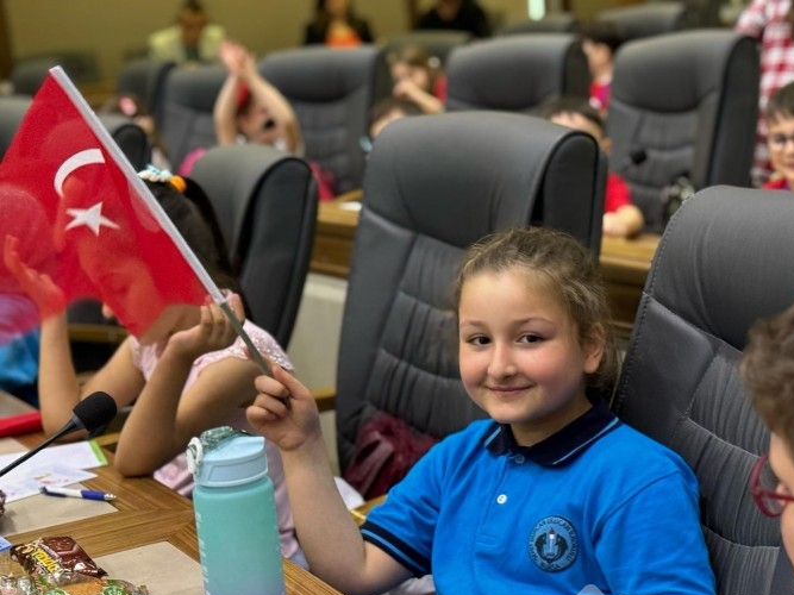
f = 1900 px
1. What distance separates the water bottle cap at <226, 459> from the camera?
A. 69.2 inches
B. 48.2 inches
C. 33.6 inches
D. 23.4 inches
A
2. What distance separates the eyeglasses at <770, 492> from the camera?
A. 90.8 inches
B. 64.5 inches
B
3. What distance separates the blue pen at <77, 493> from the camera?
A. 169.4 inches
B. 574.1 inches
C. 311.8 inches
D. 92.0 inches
D
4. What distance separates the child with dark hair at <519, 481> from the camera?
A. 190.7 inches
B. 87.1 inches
B
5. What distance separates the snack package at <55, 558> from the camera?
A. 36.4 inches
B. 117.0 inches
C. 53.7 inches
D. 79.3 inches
D
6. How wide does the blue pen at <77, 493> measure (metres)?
0.010 metres
